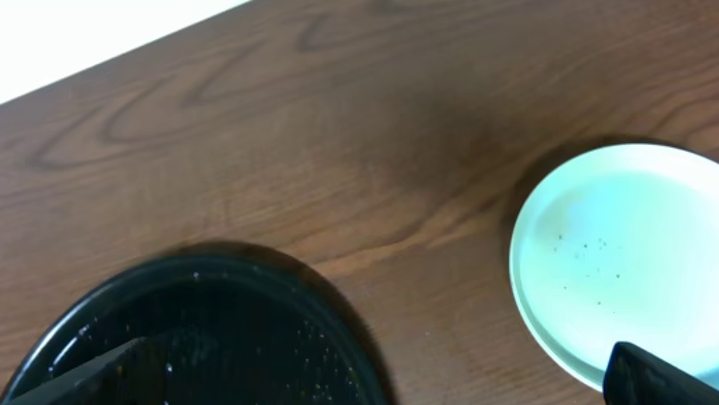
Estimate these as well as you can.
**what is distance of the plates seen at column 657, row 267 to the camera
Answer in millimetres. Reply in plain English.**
Maybe 326 millimetres.

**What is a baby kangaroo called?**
A joey

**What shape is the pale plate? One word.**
Round

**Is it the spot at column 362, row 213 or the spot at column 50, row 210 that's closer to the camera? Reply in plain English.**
It looks like the spot at column 362, row 213 is nearer.

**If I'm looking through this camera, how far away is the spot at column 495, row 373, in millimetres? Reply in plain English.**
I'd say 332 millimetres.

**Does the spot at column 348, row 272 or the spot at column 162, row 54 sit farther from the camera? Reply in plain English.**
My answer is the spot at column 162, row 54.

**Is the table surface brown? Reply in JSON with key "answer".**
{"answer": "yes"}

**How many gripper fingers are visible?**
Two fingers

